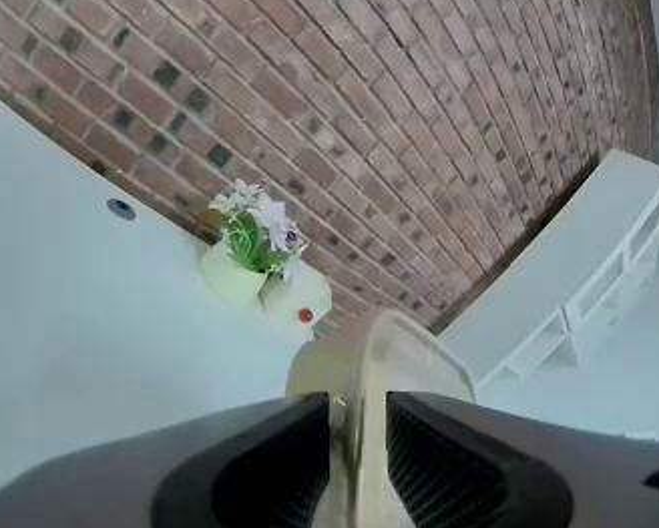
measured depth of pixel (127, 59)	433mm.
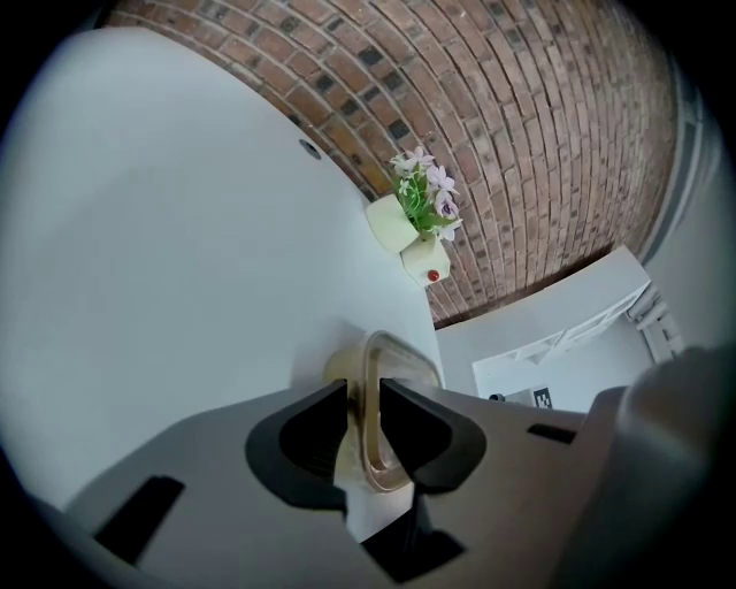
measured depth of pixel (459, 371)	792mm.
